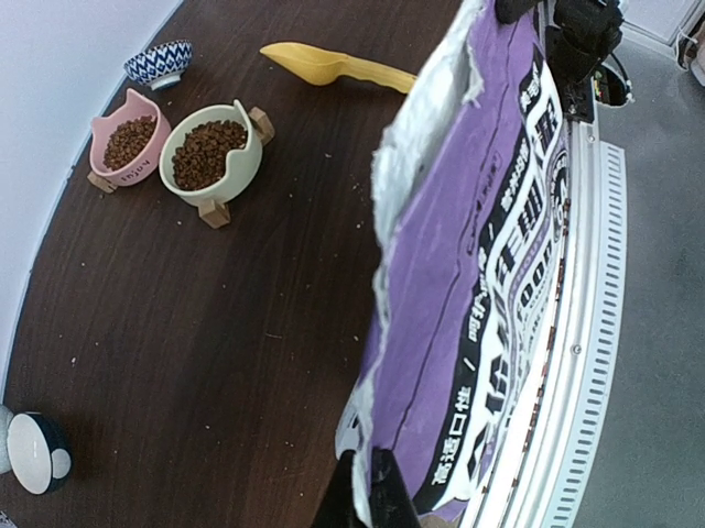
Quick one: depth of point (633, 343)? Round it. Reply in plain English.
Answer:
The estimated depth of point (633, 343) from the camera is 34 centimeters.
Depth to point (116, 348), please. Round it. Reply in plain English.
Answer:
The scene depth at point (116, 348) is 40 centimeters.
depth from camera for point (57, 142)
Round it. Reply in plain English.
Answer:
The distance between the lens and point (57, 142) is 46 centimeters.
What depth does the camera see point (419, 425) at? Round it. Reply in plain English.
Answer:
From the lens, point (419, 425) is about 10 centimeters away.
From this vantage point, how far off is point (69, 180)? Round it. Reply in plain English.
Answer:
The camera is separated from point (69, 180) by 48 centimeters.
